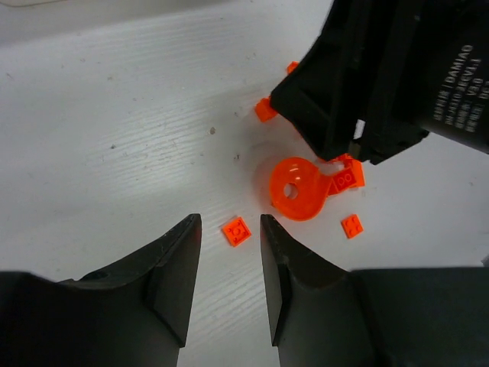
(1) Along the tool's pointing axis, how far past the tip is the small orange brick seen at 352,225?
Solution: Approximately 5.3 cm
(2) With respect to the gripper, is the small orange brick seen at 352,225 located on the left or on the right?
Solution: Right
